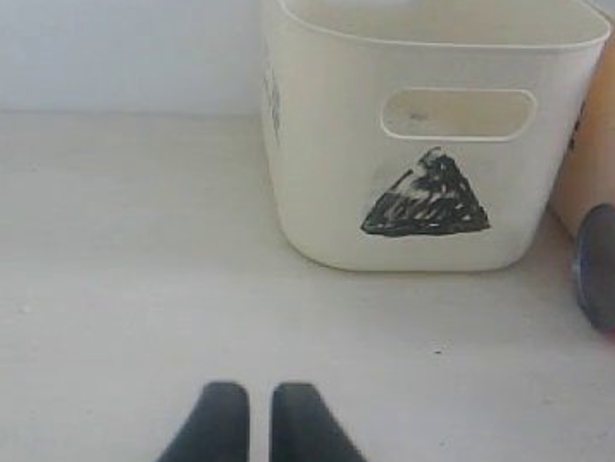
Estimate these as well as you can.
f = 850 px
Compute the depth of the point at column 174, row 83 in camera coordinates.
(a) 381mm (b) 664mm
b
i need the depth for the point at column 93, row 57
(a) 956mm (b) 1417mm (c) 644mm
c
The point at column 478, row 349 or the point at column 169, row 219, which one's closer?
(a) the point at column 478, row 349 (b) the point at column 169, row 219
a
Is the point at column 298, row 450 nearer to the point the photo was taken from than the point at column 221, row 157?
(a) No (b) Yes
b
I'd like the distance from the camera to the point at column 45, row 305.
(a) 448mm (b) 174mm (c) 279mm
a
Using depth, how far is the point at column 93, row 57 from the point at column 298, row 450?
(a) 595mm (b) 1008mm (c) 208mm (d) 352mm
a
